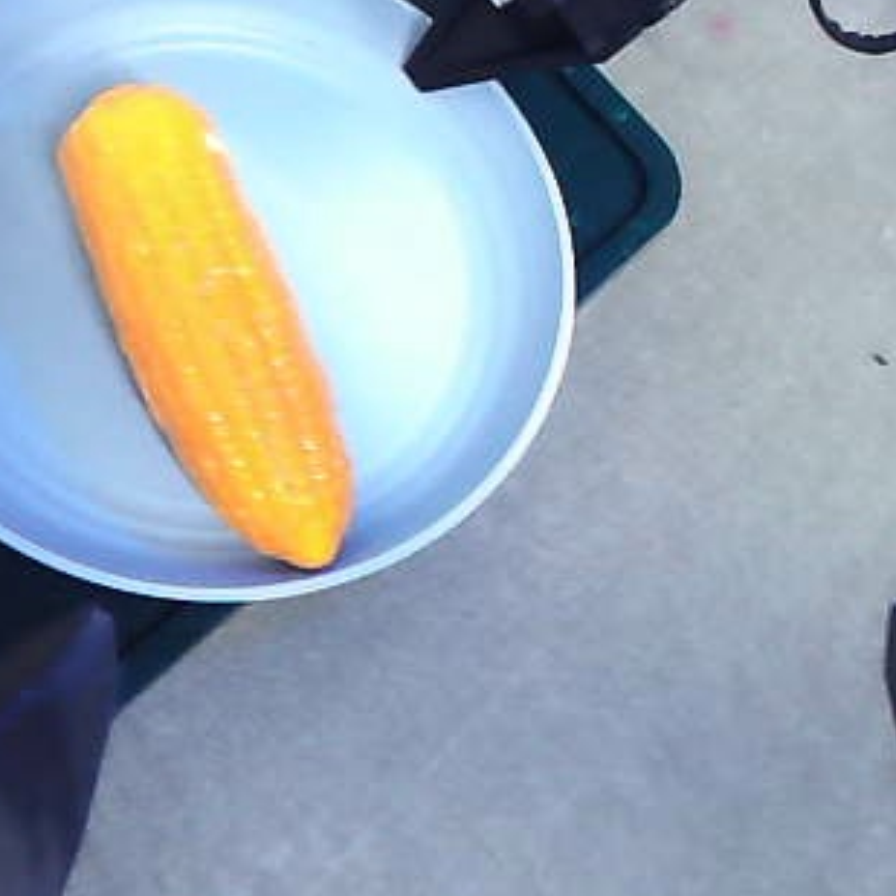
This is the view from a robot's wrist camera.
Query: how wide would u say the corn is
A. 1.8 inches
B. 1.0 inches
Result: A. 1.8 inches
Query: Checking: how far is the corn from my camera right now?
A. 7.3 inches
B. 14.0 inches
Result: B. 14.0 inches
Query: How much does the corn measure along its longest side?
A. 11.4 inches
B. 5.9 inches
Result: B. 5.9 inches
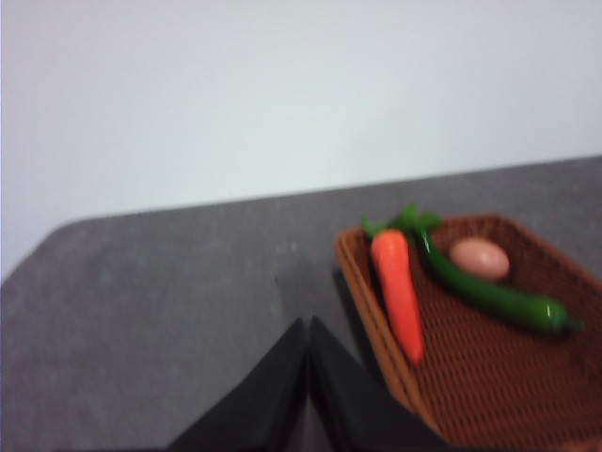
Query: how wide would u say the red-orange carrot is
A. 0.3 inches
B. 0.7 inches
C. 1.1 inches
D. 0.5 inches
Result: C. 1.1 inches
Query: Checking: how far is the red-orange carrot from my camera right now?
A. 16.6 inches
B. 32.1 inches
Result: A. 16.6 inches
